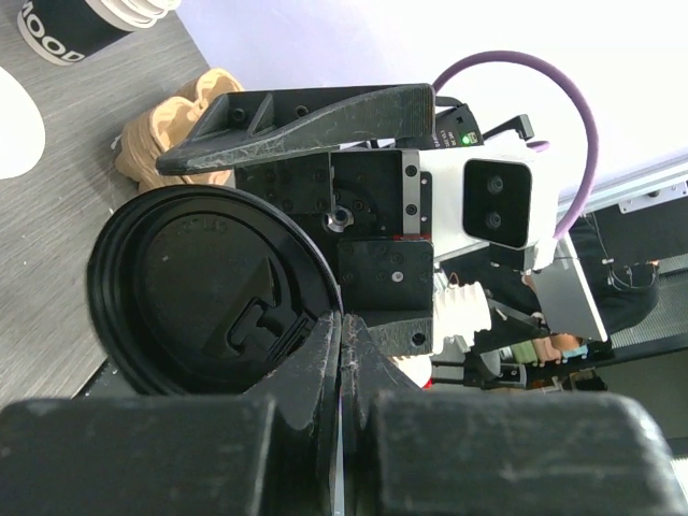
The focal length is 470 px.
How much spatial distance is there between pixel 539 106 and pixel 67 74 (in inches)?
25.18

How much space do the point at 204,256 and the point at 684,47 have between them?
2.558 ft

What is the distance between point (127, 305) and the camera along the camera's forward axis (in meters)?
0.169

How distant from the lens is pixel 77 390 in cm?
39.2

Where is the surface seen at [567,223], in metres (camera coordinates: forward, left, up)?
(0.274, -0.132, 0.021)

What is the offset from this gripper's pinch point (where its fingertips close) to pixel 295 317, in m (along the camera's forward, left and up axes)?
(0.012, 0.015, -0.002)

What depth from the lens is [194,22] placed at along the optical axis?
2.412ft

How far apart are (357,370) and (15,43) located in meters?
0.525

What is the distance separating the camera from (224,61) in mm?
767

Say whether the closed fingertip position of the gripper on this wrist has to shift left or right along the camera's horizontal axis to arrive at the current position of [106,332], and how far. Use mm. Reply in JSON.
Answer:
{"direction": "left", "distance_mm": 84}

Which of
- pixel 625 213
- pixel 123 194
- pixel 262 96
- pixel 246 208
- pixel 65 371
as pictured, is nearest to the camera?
pixel 246 208

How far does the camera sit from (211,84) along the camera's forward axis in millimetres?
571

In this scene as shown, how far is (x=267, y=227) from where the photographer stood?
15.2cm

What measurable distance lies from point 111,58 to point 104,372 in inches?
14.60

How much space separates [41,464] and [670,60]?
0.853 metres

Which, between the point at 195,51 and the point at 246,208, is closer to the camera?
the point at 246,208

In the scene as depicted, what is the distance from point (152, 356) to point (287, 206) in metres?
0.101

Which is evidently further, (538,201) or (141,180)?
(141,180)

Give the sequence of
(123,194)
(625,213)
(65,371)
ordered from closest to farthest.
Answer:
1. (65,371)
2. (123,194)
3. (625,213)

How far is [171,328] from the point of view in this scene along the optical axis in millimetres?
174

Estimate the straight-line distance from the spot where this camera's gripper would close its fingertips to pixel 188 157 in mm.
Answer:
75

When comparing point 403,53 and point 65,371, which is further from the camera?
point 403,53

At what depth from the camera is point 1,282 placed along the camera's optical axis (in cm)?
36.6

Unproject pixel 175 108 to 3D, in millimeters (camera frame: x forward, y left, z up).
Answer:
(501, 182, 162)

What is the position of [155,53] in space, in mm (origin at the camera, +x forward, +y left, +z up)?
(627, 255, 277)

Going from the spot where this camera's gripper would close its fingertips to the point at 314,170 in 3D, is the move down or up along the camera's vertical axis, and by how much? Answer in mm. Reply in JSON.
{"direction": "up", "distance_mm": 62}

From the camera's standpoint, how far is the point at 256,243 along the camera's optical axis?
15.6 centimetres
